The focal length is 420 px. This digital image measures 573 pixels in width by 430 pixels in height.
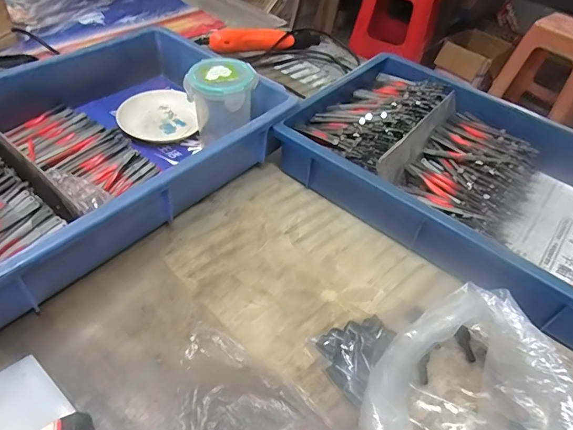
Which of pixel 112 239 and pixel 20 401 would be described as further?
pixel 112 239

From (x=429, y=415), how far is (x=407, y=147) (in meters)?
0.29

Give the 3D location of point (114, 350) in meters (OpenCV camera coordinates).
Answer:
(-0.149, 0.117, 0.363)

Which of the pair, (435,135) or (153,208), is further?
(435,135)

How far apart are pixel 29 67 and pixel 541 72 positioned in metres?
2.23

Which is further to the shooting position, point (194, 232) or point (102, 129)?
point (102, 129)

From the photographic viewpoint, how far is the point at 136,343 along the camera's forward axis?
37.0cm

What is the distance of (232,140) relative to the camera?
454 mm

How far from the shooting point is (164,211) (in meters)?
0.44

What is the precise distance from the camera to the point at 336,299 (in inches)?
16.88

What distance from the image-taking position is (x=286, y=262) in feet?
1.49

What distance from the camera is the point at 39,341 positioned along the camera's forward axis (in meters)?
0.36

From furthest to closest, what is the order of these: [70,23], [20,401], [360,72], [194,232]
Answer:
[70,23]
[360,72]
[194,232]
[20,401]

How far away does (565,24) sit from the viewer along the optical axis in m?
1.65

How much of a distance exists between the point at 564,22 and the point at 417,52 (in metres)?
0.56

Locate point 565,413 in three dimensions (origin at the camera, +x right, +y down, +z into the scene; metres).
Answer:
(0.187, 0.133, 0.280)

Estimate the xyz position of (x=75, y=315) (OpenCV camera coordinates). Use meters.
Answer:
(-0.190, 0.090, 0.377)

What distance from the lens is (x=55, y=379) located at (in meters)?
0.34

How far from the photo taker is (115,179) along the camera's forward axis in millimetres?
465

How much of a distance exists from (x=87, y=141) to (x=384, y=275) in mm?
384

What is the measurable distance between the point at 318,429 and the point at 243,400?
0.07 m

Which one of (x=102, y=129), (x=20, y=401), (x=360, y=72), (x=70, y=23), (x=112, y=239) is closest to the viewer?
(x=20, y=401)

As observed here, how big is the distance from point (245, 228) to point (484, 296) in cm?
25.8
